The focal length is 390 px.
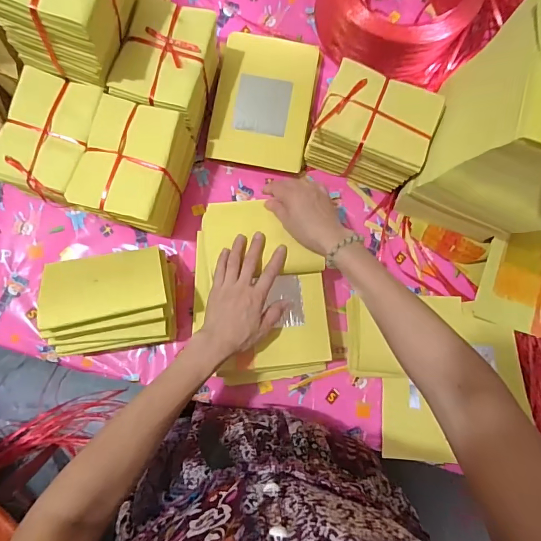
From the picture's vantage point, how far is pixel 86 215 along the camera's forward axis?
0.653 m

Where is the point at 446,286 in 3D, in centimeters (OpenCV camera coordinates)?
(29.2, 2.5, 66.7)

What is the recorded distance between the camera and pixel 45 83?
0.542 m

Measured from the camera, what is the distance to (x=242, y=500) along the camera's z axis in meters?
0.314

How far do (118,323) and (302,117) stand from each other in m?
0.445

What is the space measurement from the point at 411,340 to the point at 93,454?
1.065 feet

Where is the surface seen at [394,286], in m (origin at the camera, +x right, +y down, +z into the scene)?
(0.136, 0.016, 0.438)

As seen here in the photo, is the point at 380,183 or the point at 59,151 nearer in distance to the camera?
the point at 59,151

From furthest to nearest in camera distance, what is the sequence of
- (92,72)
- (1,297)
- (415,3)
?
(415,3), (1,297), (92,72)

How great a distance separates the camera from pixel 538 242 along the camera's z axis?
2.180 ft

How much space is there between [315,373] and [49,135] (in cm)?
52.9

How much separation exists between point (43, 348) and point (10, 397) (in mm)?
885

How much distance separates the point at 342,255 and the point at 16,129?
46.8 centimetres

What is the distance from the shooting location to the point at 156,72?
54.7cm

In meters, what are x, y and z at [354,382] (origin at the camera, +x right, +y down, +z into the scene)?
(0.133, 0.178, 0.647)

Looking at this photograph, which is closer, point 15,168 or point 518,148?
point 518,148

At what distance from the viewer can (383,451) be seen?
2.054 feet

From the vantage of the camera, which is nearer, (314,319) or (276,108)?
(314,319)

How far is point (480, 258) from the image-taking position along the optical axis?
0.645 meters

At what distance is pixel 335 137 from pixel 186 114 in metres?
0.220

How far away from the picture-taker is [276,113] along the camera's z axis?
650 millimetres

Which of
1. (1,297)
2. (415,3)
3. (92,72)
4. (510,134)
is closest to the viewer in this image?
(510,134)

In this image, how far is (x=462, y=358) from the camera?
1.226 ft
